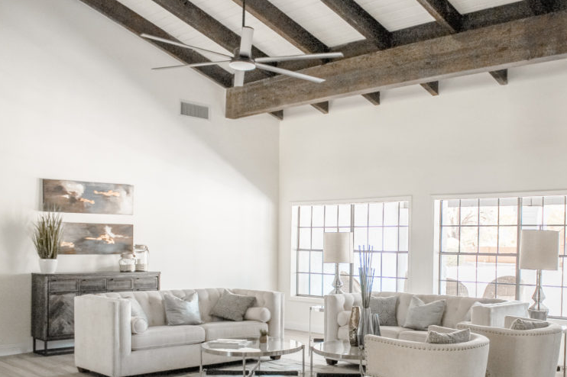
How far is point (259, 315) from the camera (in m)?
7.305
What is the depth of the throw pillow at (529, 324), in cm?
486.5
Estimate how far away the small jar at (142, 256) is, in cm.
858.6
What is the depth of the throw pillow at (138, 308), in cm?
648.0
